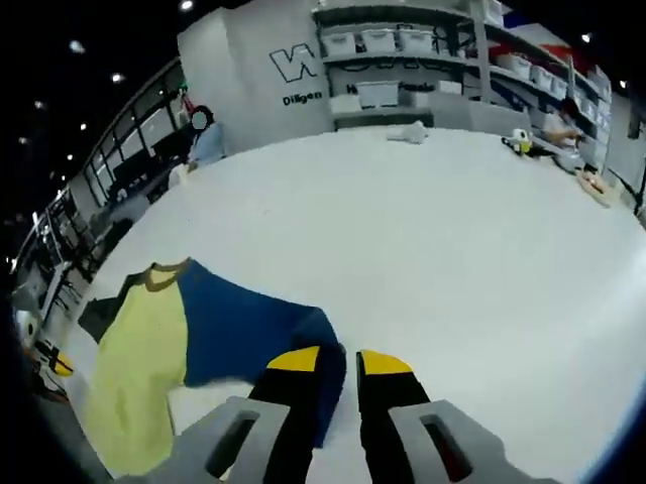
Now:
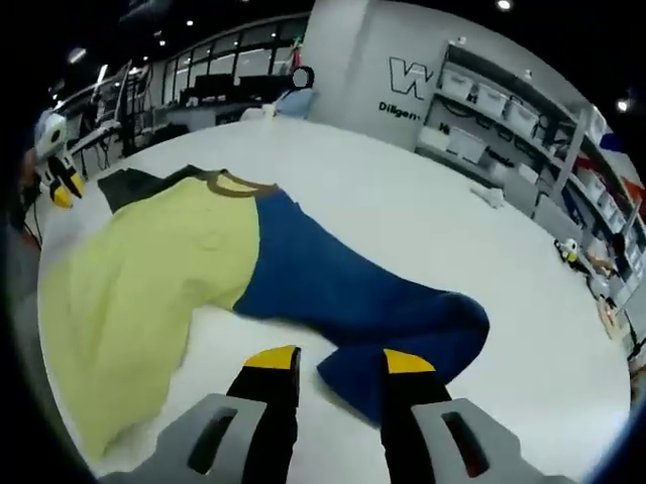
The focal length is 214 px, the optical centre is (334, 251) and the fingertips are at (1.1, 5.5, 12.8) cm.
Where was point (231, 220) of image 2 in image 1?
[166, 310]
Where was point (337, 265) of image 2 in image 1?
[249, 311]
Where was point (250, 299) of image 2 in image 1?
[193, 371]
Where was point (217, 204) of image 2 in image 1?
[155, 300]
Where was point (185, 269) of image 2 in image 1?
[152, 367]
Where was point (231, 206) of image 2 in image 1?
[165, 296]
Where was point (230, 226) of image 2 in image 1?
[166, 315]
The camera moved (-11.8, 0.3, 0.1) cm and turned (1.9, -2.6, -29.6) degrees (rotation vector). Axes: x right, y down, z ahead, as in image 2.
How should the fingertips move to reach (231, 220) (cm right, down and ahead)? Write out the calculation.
In image 1: (166, 310)
Lens distortion: too large to triangulate
Estimated depth: about 24.0 cm
Right of the camera: about -12.7 cm
Down from the camera: about -3.9 cm
Offset = (right, down, depth) - fingertips = (-12.7, -3.9, 24.0) - (1.1, 5.5, 12.8) = (-13.8, -9.4, 11.2) cm
If I closed now, would that point be between the fingertips? no
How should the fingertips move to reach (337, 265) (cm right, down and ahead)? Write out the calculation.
In image 1: (249, 311)
Lens distortion: too large to triangulate
Estimated depth: about 21.8 cm
Right of the camera = (x - centre x) * depth / focal length = (337 - 334) * 21.8 / 214 = 0.3 cm
Down from the camera = (y - centre y) * depth / focal length = (265 - 251) * 21.8 / 214 = 1.4 cm
Offset = (right, down, depth) - fingertips = (0.3, 1.4, 21.8) - (1.1, 5.5, 12.8) = (-0.8, -4.1, 9.0) cm
If I closed now, would that point be between the fingertips? no
